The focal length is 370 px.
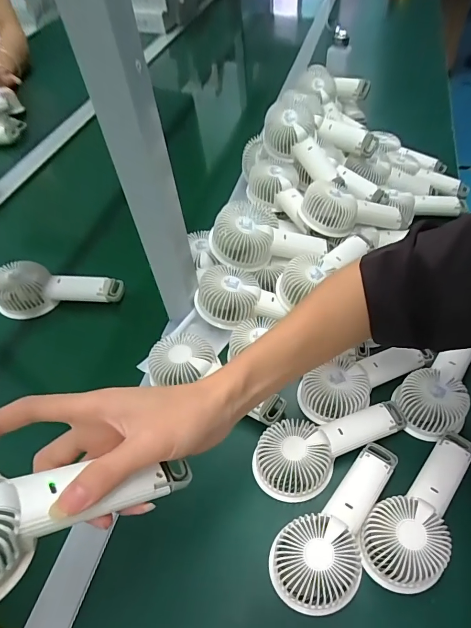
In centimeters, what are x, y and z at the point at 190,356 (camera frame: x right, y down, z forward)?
(-5.1, 6.1, 47.1)

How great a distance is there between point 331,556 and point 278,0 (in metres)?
1.98

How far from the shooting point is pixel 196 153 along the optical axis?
5.496 ft

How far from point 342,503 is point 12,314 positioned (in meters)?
0.54

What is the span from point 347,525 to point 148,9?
1517 millimetres

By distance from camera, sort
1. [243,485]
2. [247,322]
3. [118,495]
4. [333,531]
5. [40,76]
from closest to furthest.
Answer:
1. [118,495]
2. [333,531]
3. [243,485]
4. [247,322]
5. [40,76]

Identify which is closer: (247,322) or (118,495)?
(118,495)

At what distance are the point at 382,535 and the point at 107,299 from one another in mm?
494

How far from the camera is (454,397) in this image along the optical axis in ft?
1.26

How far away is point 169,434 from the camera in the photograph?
0.782 feet

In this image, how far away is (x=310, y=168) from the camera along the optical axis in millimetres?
659

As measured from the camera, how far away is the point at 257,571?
34.1 cm

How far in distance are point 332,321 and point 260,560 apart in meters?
0.27

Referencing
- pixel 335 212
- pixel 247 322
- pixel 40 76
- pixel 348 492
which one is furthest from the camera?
pixel 40 76

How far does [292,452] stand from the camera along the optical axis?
363 mm

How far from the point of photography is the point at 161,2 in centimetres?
140.7

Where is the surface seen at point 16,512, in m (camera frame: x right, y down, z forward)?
(-0.121, 0.114, 0.208)

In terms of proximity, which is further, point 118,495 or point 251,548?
point 251,548

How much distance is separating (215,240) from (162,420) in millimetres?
375

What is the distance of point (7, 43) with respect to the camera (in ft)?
3.90

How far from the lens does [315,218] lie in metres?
0.59

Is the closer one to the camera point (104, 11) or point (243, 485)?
point (104, 11)

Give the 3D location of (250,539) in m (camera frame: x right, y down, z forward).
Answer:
(0.016, 0.252, 0.366)
